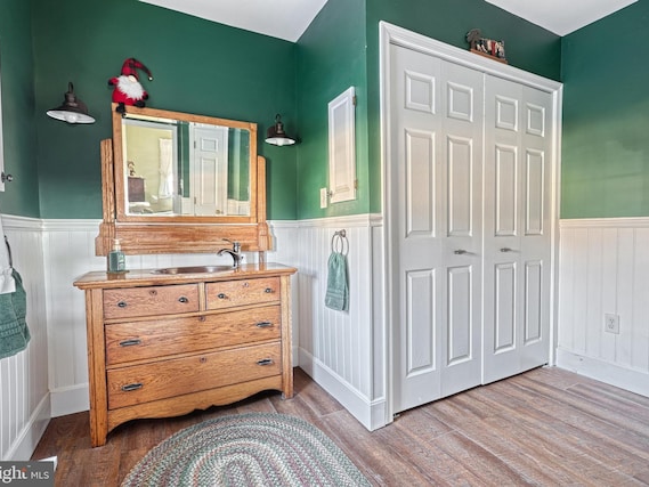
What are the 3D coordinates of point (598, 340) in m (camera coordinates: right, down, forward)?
(1.92, 0.68, 2.36)

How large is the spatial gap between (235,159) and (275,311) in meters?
1.10

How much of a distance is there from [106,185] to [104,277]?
0.61 m

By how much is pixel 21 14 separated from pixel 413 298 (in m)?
2.53

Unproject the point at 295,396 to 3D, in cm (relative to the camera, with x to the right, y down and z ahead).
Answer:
(-18, 99, 226)

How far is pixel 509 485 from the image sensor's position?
4.67 ft

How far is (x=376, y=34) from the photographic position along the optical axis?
5.94ft

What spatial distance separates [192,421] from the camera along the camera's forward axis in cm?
200

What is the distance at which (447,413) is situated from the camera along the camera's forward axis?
200 cm

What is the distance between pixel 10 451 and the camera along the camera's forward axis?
5.04 ft

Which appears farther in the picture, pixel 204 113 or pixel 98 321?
pixel 204 113

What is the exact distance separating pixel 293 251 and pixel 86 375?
4.92 ft

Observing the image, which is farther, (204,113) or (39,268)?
(204,113)

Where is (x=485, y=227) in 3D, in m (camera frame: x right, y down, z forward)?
(1.05, -0.11, 2.24)

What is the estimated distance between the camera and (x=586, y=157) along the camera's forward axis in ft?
7.88

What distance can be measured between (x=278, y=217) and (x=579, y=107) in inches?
91.8

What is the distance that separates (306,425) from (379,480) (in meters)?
0.53

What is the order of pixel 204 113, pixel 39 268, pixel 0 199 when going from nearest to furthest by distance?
pixel 0 199 → pixel 39 268 → pixel 204 113

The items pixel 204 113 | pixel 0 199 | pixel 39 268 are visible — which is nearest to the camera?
pixel 0 199

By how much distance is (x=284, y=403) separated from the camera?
7.14 feet

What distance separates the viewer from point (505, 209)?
2325 mm

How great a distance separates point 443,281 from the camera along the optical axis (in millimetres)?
2085

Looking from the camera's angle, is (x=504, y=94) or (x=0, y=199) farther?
(x=504, y=94)
